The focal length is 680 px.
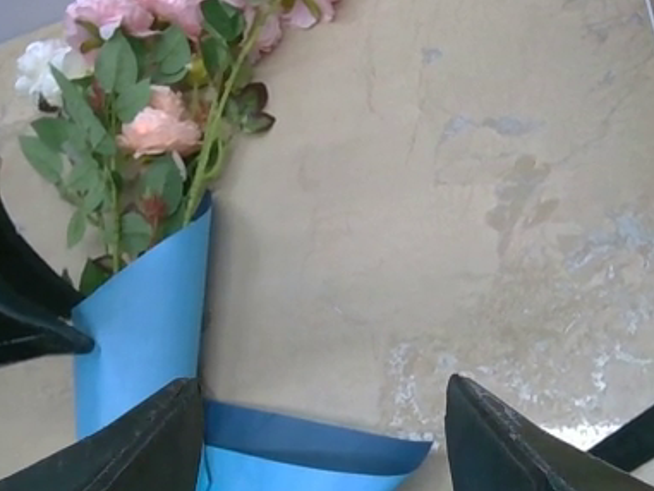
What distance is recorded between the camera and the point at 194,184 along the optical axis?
0.547 metres

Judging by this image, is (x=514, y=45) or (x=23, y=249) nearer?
(x=23, y=249)

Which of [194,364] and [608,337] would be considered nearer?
[608,337]

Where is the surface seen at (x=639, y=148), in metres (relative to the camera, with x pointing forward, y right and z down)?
(0.447, 0.204, -0.063)

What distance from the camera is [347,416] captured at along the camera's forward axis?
0.452 meters

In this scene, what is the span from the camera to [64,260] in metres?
0.608

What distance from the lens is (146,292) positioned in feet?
1.524

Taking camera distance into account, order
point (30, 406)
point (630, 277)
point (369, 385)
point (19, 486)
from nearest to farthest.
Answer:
point (19, 486) → point (630, 277) → point (369, 385) → point (30, 406)

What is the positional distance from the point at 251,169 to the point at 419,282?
0.181 m

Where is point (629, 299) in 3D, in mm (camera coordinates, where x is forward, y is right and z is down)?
(412, 186, 33)

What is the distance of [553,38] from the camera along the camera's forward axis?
50.4 centimetres

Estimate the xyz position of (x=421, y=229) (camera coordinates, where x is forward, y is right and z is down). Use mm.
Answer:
(485, 67, -11)

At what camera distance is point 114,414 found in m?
0.445

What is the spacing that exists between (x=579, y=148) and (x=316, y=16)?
10.16 inches

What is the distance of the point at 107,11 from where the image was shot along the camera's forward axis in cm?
56.8

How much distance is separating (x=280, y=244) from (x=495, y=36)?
226 mm

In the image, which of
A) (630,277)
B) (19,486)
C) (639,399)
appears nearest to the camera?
(19,486)

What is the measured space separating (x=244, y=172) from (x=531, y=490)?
501 millimetres

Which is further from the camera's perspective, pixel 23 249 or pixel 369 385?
pixel 369 385

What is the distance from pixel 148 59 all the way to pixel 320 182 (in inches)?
7.47

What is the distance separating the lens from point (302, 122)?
56.3cm

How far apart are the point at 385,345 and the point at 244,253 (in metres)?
0.143

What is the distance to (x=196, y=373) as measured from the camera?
477 mm
